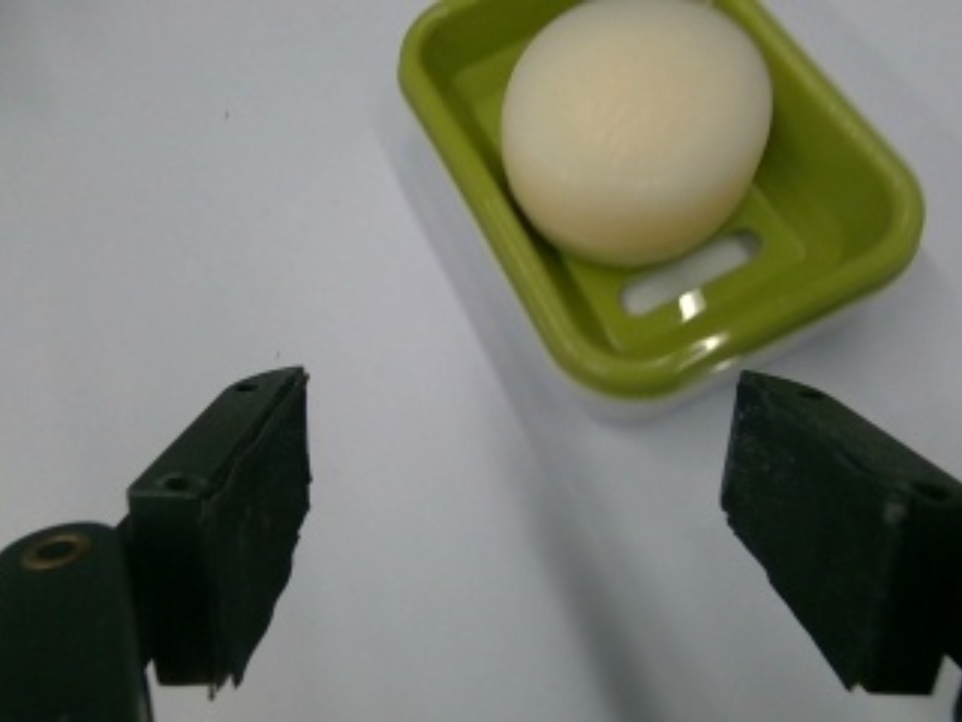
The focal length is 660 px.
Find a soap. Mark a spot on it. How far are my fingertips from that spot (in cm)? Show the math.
Where the fingertips would meet: pixel (504, 398), depth ≈ 11.2 cm
Soap: pixel (635, 127), depth ≈ 14.8 cm
Forward = object depth - fingertip depth = 14.8 - 11.2 = 3.6 cm
Right of the fingertips ≈ 3.3 cm
Down from the fingertips ≈ -5.9 cm
Straight-line distance = √(forward² + right² + down²) = √(3.6² + 3.3² + (-5.9)²) = 7.7 cm
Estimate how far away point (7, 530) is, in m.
0.19
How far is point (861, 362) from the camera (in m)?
0.17
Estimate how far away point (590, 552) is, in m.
0.17
